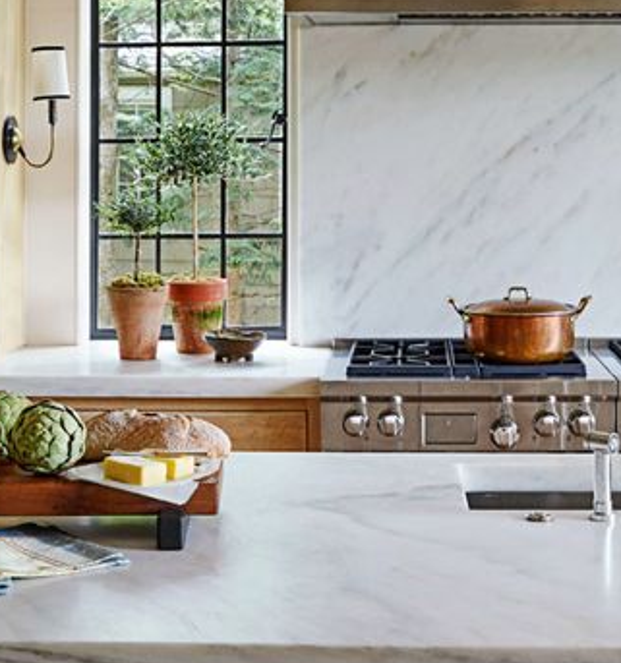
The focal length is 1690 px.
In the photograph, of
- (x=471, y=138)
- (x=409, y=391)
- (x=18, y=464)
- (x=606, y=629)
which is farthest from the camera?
(x=471, y=138)

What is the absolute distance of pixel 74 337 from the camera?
197 inches

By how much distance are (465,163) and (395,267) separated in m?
0.36

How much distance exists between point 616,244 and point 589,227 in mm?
94

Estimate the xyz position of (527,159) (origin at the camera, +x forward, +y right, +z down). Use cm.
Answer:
(488, 63, -50)

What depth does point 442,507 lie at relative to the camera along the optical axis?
8.49 ft

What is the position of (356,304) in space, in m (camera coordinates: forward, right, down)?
(4.93, 0.14, -0.08)

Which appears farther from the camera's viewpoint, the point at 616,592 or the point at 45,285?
the point at 45,285

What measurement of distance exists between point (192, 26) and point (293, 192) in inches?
23.8

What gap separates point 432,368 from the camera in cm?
427

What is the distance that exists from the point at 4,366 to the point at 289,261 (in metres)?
0.94

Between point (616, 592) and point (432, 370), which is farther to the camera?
point (432, 370)

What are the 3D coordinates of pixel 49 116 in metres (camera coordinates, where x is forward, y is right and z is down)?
(4.92, -0.74, -0.61)

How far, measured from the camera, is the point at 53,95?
473 cm

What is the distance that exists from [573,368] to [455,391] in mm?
334

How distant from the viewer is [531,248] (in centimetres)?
489

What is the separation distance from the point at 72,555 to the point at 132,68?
3084 mm

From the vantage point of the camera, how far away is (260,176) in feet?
16.6

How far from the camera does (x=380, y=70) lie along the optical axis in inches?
192

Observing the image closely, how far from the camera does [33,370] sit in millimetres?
4409

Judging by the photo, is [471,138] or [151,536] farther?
[471,138]

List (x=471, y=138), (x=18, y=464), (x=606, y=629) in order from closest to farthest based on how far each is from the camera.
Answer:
(x=606, y=629) < (x=18, y=464) < (x=471, y=138)

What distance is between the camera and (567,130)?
16.0ft
